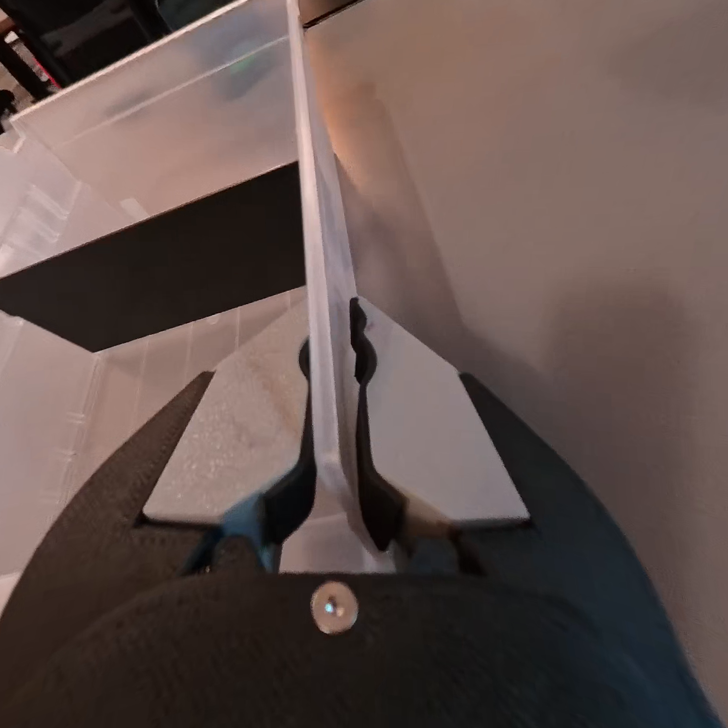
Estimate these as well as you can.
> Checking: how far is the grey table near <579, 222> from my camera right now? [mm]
It's 199 mm away.
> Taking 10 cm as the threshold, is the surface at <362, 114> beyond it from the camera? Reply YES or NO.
YES
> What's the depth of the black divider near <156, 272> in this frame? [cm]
That's 19.8 cm.
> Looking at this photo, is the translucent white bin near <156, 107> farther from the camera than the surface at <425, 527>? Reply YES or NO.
YES
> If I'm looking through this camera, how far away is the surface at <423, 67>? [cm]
It's 30.2 cm away.
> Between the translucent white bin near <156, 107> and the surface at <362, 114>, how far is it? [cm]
About 15.3 cm apart.
